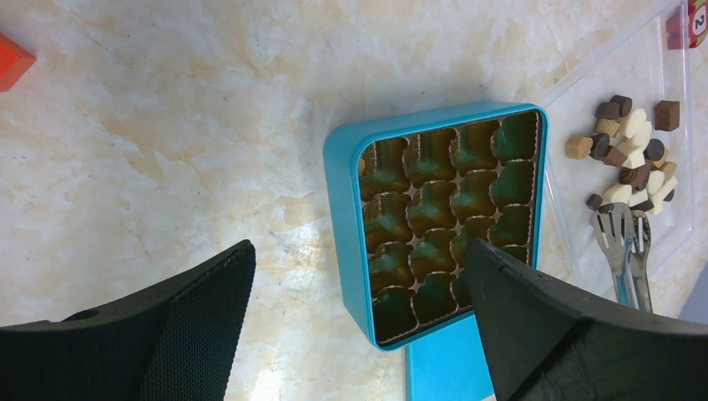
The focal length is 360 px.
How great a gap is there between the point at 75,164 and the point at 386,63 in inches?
8.95

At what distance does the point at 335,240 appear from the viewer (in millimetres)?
316

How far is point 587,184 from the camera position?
44.1cm

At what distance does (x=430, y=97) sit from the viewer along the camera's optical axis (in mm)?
315

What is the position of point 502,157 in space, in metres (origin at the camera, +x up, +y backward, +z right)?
(0.037, -0.310, 0.122)

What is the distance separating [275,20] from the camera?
0.810ft

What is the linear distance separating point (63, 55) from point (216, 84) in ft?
0.273

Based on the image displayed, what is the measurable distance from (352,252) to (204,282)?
183 millimetres

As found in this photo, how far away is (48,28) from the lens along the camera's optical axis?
200 millimetres

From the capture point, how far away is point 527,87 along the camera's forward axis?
357mm

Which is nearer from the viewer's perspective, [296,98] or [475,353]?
[296,98]

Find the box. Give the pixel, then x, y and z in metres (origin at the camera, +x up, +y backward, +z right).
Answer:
[359,251], at (-0.037, -0.264, 0.000)

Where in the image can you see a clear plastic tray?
(576,83)

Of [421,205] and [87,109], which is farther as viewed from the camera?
[421,205]

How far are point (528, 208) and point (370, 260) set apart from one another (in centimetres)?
15.9

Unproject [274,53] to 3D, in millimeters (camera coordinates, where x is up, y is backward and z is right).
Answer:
(104, -252, -60)

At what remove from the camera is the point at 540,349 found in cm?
8.7

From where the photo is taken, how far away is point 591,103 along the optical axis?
1.323 feet

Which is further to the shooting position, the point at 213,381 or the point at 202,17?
the point at 202,17
